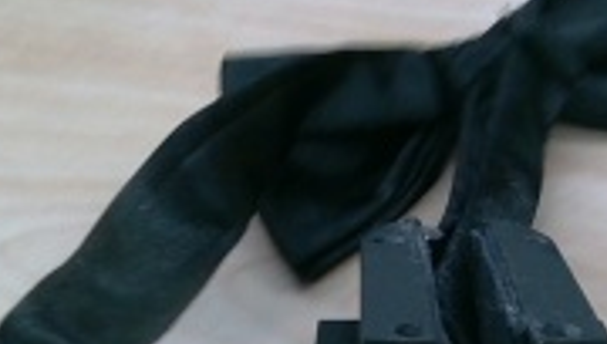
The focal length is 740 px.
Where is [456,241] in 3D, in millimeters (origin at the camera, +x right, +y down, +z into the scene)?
(23, 10, 107)

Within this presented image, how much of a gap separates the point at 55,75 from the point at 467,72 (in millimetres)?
92

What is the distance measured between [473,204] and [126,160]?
73 mm

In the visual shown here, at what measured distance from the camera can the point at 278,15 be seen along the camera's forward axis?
176mm

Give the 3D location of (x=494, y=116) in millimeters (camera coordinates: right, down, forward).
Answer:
(33, -10, 125)

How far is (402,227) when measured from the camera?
0.104m

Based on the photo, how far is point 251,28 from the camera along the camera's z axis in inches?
6.87

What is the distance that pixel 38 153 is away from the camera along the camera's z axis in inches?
6.23

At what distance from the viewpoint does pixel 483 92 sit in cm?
13.4

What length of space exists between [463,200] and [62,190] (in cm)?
8.0

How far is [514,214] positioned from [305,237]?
1.33 inches

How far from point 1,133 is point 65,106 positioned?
14 millimetres

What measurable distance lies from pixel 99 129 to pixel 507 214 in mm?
89

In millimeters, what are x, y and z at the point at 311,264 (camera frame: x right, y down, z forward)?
(2, 15, 115)

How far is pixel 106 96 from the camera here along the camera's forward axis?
0.547ft

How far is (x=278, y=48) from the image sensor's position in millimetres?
168

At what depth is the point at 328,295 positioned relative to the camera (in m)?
0.113

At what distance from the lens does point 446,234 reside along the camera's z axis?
0.111 meters
